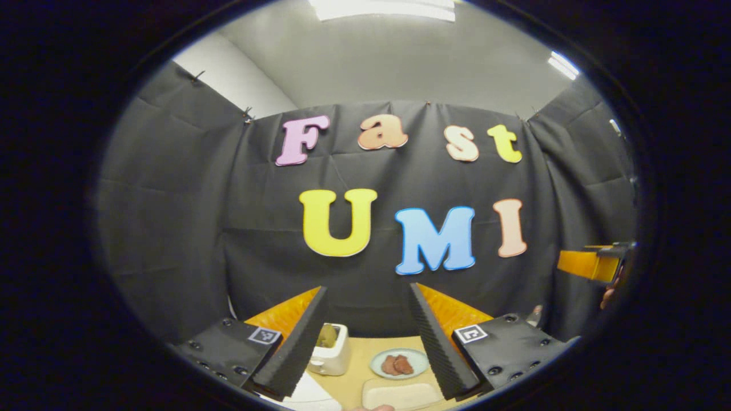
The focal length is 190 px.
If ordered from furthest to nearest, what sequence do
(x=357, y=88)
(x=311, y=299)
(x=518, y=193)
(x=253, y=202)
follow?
(x=357, y=88), (x=253, y=202), (x=518, y=193), (x=311, y=299)

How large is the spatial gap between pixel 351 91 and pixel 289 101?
97.4 cm

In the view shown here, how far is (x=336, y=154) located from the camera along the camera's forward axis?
0.879m

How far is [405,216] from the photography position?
2.464 feet

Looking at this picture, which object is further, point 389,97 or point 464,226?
point 389,97

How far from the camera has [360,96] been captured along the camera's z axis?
2.166 meters

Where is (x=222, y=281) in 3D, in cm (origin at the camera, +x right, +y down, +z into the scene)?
(-81.9, 47.2, 71.9)

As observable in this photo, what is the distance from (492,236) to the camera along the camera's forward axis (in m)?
0.664

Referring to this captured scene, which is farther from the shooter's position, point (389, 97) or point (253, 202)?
point (389, 97)

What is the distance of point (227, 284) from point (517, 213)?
1.620 metres

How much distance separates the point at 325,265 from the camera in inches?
29.74

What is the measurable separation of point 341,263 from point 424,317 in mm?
694

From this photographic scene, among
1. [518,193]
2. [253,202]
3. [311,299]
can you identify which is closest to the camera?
[311,299]

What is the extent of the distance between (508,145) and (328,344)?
132.2cm

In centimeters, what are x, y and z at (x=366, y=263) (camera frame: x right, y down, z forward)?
(0.1, 26.6, 74.0)

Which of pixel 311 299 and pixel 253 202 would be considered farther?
pixel 253 202

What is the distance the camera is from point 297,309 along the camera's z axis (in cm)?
10.7

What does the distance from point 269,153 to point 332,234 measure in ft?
2.156

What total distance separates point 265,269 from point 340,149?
2.598 ft

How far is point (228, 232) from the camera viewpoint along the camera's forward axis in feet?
2.686

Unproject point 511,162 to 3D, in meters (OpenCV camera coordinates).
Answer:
(0.770, -0.276, 0.711)

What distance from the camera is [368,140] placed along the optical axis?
88.0 centimetres

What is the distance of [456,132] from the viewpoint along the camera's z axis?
0.801m
